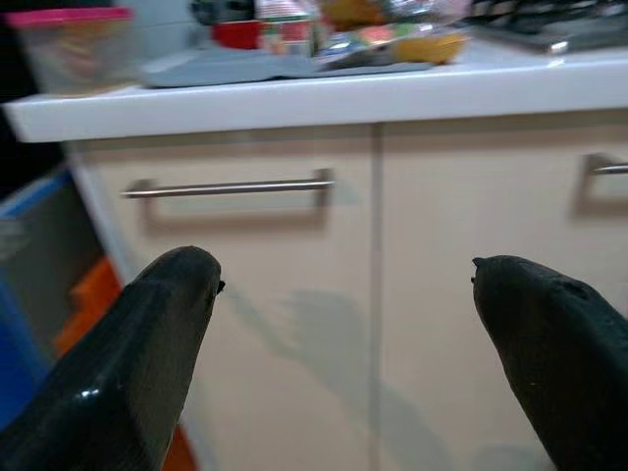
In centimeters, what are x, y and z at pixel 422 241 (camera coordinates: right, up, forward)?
(11.4, -1.2, 40.1)

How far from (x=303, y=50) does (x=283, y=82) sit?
0.142 m

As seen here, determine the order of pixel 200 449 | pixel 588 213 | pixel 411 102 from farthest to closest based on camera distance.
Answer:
pixel 200 449, pixel 588 213, pixel 411 102

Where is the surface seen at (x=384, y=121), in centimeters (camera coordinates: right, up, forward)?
(6.1, 9.1, 32.7)

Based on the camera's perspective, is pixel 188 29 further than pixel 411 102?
Yes

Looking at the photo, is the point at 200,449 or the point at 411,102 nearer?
the point at 411,102

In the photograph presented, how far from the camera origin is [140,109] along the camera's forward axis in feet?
1.126

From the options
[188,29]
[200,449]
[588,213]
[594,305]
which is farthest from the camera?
[188,29]

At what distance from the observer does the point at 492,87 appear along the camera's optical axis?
0.306m

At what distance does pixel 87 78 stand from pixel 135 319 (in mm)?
372

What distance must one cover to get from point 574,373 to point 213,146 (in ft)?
1.124

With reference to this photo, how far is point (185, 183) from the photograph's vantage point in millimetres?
388

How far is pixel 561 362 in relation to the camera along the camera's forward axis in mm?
69

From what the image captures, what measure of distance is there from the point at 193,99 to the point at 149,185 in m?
0.108

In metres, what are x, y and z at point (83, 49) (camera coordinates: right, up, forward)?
(-0.200, 0.160, 0.347)

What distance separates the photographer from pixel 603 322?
0.212 ft

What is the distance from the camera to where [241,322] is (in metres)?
0.477

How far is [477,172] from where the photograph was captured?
0.358m

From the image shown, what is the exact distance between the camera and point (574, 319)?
6.7 centimetres

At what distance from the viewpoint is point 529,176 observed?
0.355 m

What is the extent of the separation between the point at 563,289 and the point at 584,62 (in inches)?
12.48

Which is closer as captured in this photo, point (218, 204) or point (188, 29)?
point (218, 204)

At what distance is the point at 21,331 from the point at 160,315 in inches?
16.49
